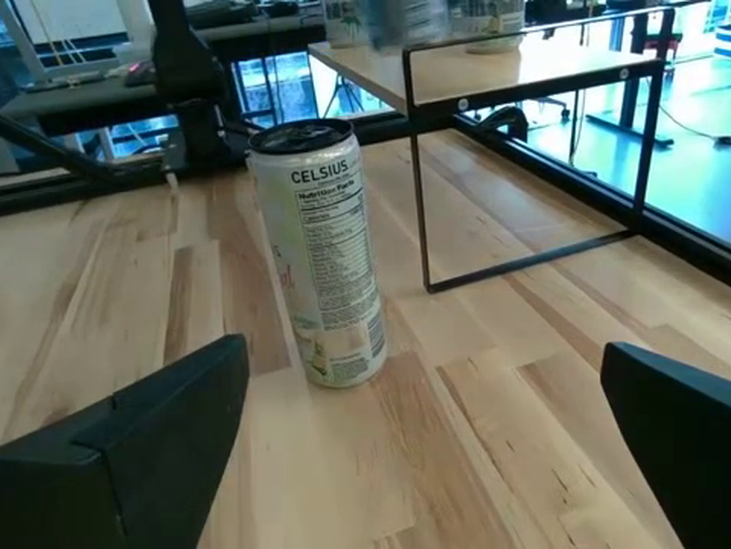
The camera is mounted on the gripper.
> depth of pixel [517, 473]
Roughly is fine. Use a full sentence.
Along the camera's viewing axis, pixel [517, 473] is 25 cm out.
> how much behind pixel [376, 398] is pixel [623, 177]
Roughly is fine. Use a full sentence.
The distance from the camera to pixel [623, 177] exceeds that to pixel [376, 398] by 227 cm.
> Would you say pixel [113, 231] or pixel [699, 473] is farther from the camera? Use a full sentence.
Between pixel [113, 231] and pixel [699, 473], the greater distance from the camera belongs to pixel [113, 231].
